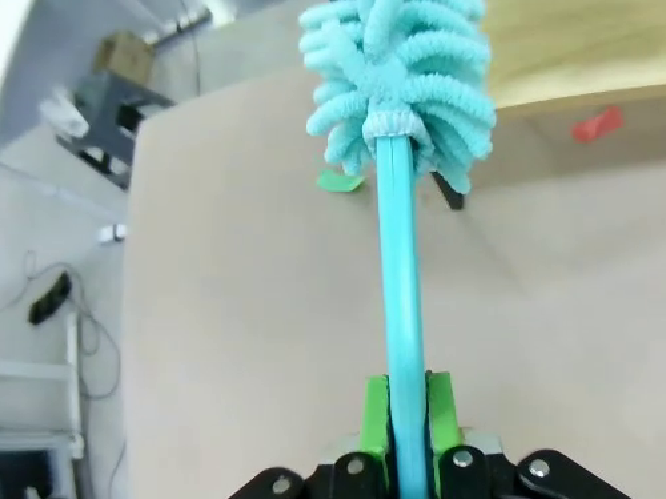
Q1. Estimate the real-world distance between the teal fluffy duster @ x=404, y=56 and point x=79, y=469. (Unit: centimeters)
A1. approx 210.8 centimetres

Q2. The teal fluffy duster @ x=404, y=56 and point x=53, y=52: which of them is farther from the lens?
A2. Point x=53, y=52 is the farther one.

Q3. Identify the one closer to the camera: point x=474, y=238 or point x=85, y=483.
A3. Point x=474, y=238 is closest.

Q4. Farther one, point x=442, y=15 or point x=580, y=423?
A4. The farther one is point x=580, y=423.

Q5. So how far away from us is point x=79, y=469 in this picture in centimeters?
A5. Its depth is about 166.5 centimetres.

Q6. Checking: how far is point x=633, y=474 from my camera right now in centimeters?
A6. Roughly 30.5 centimetres.

